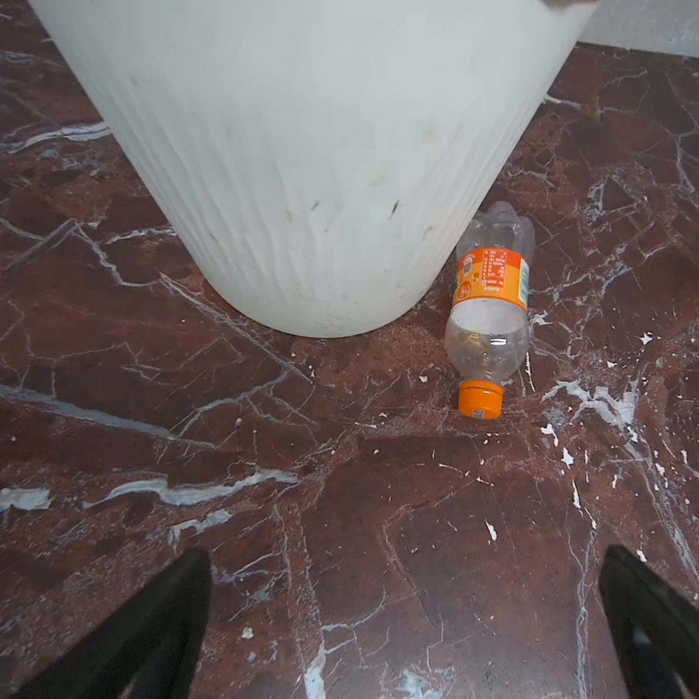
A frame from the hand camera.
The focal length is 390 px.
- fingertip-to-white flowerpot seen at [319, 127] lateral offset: left 1.1 inches
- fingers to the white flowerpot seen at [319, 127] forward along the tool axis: 3.1 inches
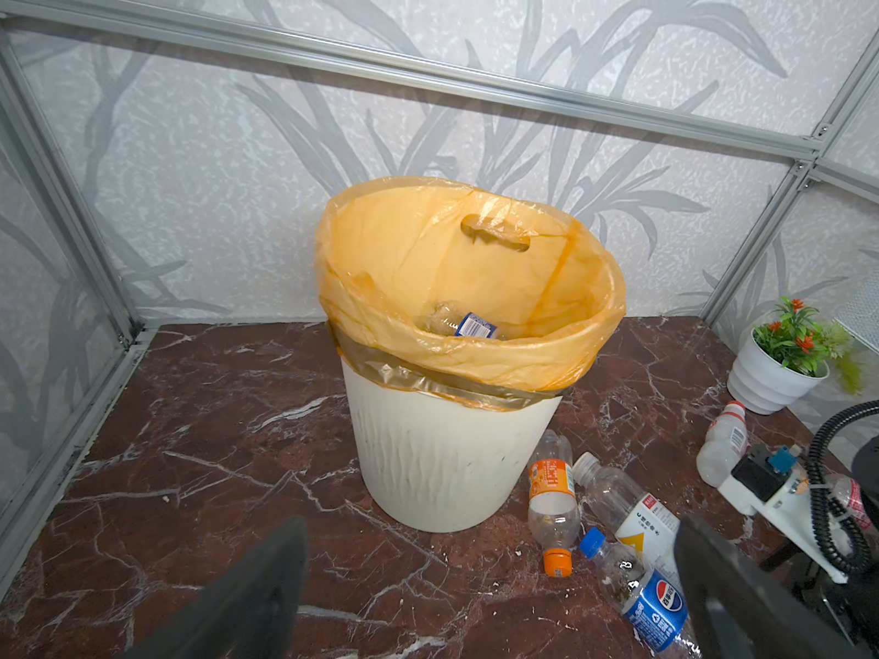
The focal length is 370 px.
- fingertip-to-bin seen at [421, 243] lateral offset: left 3.3 inches
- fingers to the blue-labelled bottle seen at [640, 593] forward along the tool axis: 6.4 inches
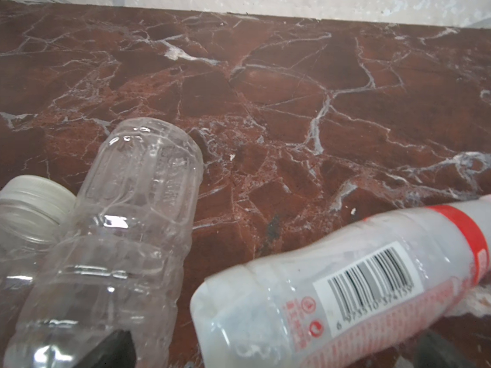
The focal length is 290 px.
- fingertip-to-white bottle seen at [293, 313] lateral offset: right 0.3 inches
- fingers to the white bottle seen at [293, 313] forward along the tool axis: 0.6 inches
